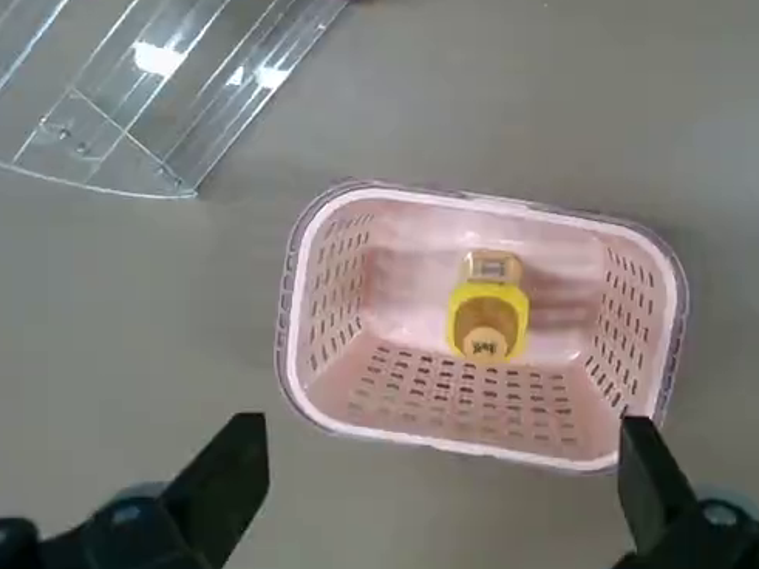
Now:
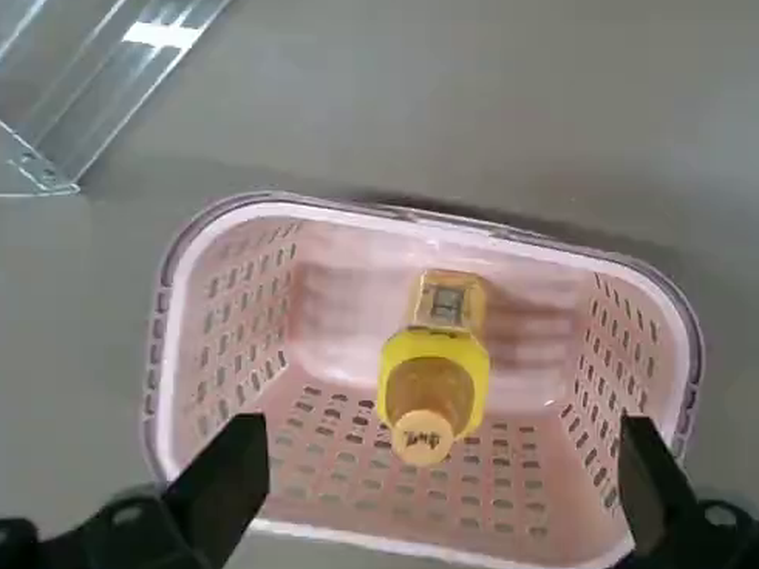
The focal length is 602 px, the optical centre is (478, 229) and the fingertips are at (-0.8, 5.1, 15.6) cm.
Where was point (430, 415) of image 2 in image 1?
[489, 330]
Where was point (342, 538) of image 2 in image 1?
[421, 441]
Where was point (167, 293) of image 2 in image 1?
[295, 255]
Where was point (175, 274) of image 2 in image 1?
[301, 241]
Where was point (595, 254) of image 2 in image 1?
[607, 219]
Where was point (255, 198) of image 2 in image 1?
[353, 186]
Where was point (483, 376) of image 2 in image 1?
[524, 310]
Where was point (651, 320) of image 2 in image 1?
[649, 272]
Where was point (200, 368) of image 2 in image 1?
[311, 317]
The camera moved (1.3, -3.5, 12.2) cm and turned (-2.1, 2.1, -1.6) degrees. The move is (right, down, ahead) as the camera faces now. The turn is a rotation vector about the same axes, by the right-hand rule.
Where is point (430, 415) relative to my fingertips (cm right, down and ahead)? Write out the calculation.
In image 1: (489, 330)
Lens distortion: small
With the camera's turn undone = (489, 330) rotated by (2.1, -2.1, 1.6) degrees = (464, 307)
Shift in y = 307 − 415 = -108 px
Pixels from centre = 307 − 229 = 78 px
Depth = (focal length × move down − pixels from centre × move ahead) / shift = (602 × (-3.5) − 78 × 12.2) / (-108) = (-2107 − 951.6) / (-108) = -3058.6 / (-108) = 28.3 cm
Right of the camera = (x − centre x) × depth / focal length = (430 − 478) × 28.3 / 602 = -2.3 cm
Down from the camera = (y − centre y) × depth / focal length = (415 − 229) × 28.3 / 602 = 8.7 cm
From the fingertips = (right, down, depth) − fingertips = (-2.3, 8.7, 28.3) − (-0.8, 5.1, 15.6) = (-1.5, 3.6, 12.7) cm
Between the fingers? no
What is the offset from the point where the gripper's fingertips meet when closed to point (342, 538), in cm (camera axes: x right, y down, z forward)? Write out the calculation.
In image 1: (421, 441)
Lens distortion: small
With the camera's turn undone = (421, 441) rotated by (2.1, -2.1, 1.6) degrees = (394, 415)
Shift in y = 415 − 538 = -123 px
Pixels from centre = 415 − 229 = 186 px
Depth = (focal length × move down − pixels from centre × move ahead) / shift = (602 × (-3.5) − 186 × 12.2) / (-123) = (-2107 − 2269.2) / (-123) = -4376.2 / (-123) = 35.6 cm
Right of the camera ≈ -8.1 cm
Down from the camera ≈ 18.5 cm
From the fingertips = (right, down, depth) − fingertips = (-8.1, 18.5, 35.6) − (-0.8, 5.1, 15.6) = (-7.3, 13.4, 20.0) cm
Between the fingers? no
